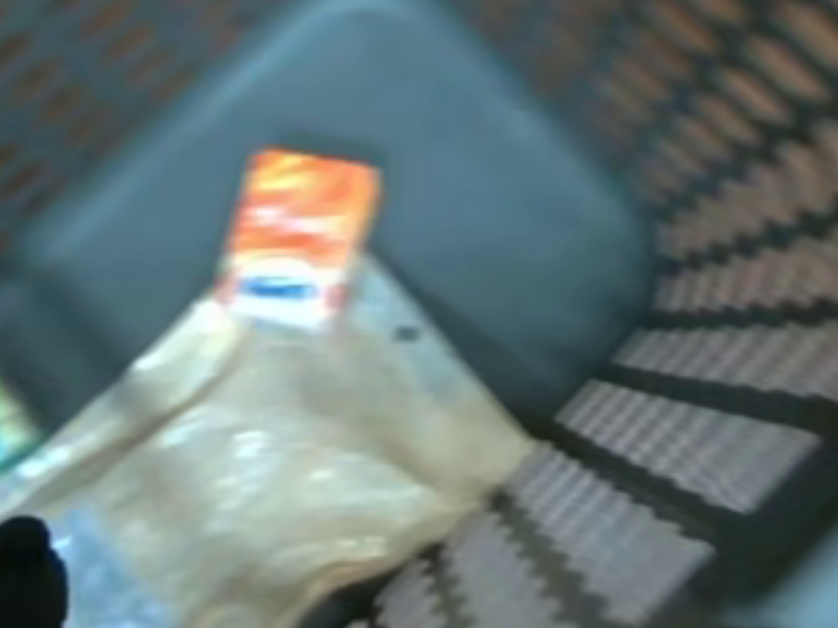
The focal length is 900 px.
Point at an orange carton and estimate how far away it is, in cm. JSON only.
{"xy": [308, 200], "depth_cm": 39.6}
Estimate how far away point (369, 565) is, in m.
0.375
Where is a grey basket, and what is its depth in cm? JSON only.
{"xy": [731, 34], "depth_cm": 28.0}
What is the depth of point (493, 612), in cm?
26.4
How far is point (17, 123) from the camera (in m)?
0.360
